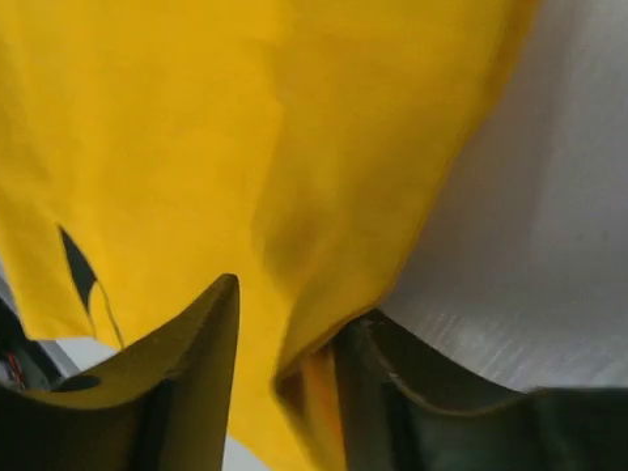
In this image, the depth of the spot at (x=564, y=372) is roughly 11.5 centimetres.
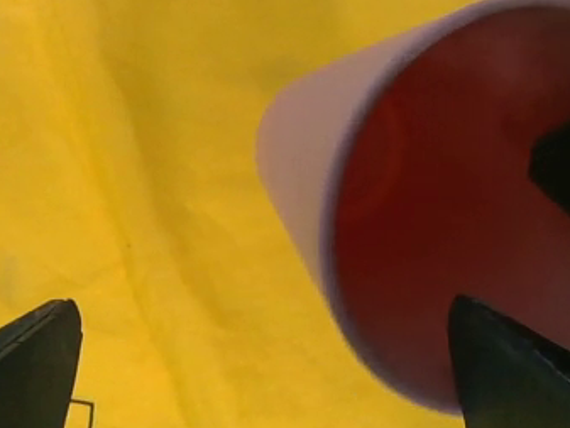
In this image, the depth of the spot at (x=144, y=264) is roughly 33.9 centimetres.
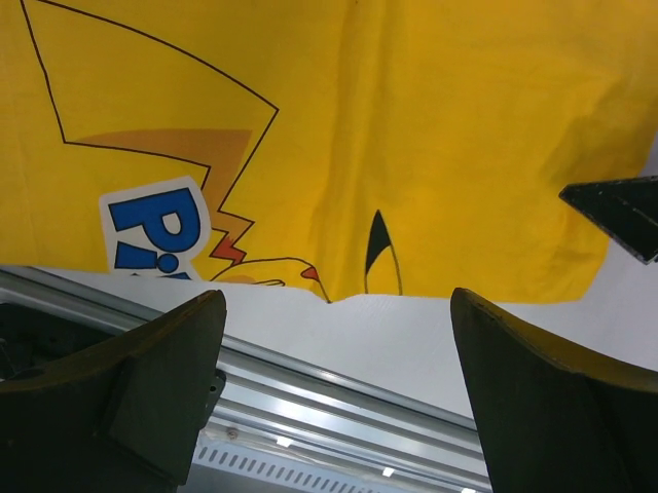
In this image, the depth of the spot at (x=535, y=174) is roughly 34.1 centimetres.
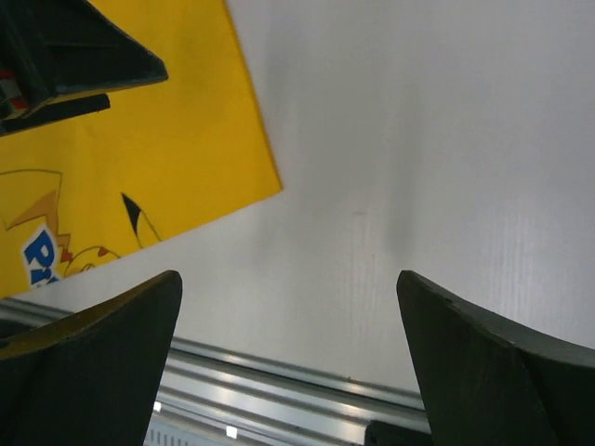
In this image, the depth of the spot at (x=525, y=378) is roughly 6.8 centimetres.
